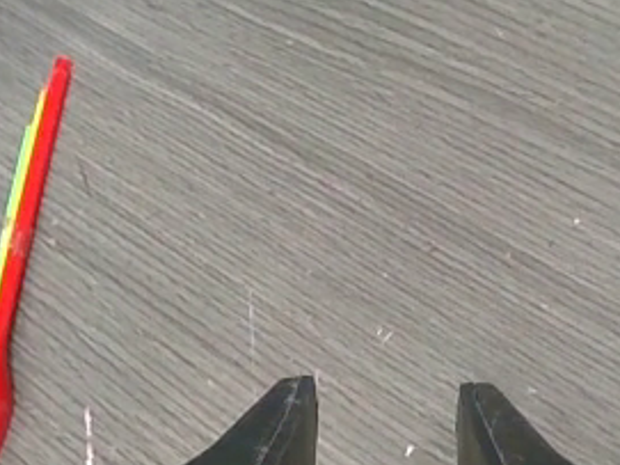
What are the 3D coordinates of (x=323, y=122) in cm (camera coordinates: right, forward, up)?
(0.5, 28.4, 3.4)

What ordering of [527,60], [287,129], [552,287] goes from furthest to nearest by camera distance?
[287,129]
[527,60]
[552,287]

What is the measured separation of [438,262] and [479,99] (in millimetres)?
52

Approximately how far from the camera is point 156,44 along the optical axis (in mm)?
317

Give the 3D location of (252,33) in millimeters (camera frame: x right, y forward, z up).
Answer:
(-18, 305, 65)

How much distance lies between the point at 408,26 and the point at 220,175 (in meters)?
0.075

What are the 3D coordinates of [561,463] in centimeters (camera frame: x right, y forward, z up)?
(2.9, 10.1, -2.7)

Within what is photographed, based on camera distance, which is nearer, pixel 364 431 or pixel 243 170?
pixel 364 431

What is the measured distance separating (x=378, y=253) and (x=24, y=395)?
121 millimetres

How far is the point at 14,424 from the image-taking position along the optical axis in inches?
11.21

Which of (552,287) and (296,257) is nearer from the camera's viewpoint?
(552,287)

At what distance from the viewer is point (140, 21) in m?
0.323

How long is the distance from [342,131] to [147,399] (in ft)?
0.329

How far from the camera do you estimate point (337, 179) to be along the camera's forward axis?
27.6 cm

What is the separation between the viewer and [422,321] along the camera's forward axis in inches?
9.88

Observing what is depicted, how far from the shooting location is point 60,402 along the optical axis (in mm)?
282

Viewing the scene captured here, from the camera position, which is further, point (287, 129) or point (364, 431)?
point (287, 129)

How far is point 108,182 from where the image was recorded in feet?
0.997

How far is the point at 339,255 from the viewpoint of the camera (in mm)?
267

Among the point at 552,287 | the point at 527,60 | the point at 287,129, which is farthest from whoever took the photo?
the point at 287,129

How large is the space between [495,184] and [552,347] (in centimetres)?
5.1

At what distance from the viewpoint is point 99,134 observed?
31.2 centimetres

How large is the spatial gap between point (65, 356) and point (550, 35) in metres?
0.178
